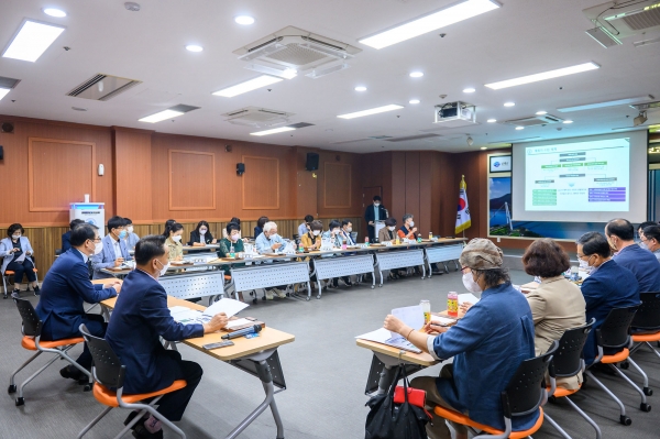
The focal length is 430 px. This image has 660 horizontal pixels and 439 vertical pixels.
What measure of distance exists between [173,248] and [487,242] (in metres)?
5.06

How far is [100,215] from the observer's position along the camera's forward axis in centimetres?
855

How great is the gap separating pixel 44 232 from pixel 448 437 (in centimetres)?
861

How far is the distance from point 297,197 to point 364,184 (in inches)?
117

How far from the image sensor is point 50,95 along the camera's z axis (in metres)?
6.41

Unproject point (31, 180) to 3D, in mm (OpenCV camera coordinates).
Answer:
(-5609, -723, 8141)

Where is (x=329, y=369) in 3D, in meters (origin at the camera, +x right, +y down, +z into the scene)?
(-0.01, 1.39, 4.04)

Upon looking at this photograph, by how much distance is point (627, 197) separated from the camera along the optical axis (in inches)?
382

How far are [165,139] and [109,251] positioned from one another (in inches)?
191

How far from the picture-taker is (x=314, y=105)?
7.20 m

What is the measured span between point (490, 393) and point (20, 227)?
26.9ft

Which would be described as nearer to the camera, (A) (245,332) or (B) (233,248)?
(A) (245,332)

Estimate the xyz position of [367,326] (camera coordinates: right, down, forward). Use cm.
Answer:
(48, 135, 546)

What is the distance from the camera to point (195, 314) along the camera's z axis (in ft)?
9.90

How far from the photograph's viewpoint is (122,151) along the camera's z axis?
899 centimetres

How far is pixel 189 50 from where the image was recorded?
15.2 ft

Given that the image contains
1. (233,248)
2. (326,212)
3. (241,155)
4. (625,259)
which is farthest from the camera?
(326,212)

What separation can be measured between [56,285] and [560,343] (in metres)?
3.42

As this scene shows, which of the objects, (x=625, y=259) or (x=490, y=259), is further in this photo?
(x=625, y=259)

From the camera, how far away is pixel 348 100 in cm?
694

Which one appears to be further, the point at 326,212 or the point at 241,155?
the point at 326,212

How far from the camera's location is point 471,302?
3121 mm

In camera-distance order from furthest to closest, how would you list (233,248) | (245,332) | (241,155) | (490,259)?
(241,155) → (233,248) → (245,332) → (490,259)
